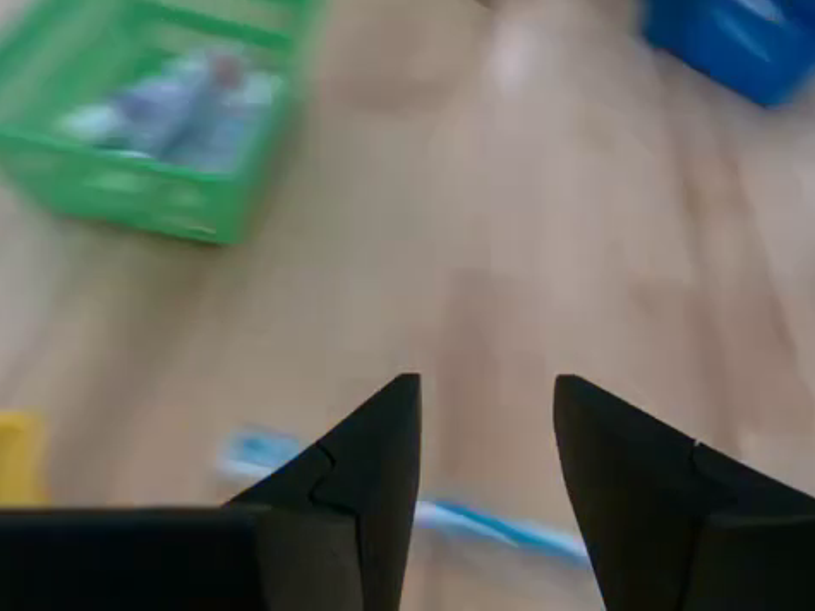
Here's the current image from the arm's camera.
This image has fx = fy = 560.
### With a tolerance of 45 millimeters, is the gripper pointed at the toothbrush at column 470, row 524?
Nope.

### distance from camera to the toothbrush at column 470, row 524, in mm? Leave out the unit.
201

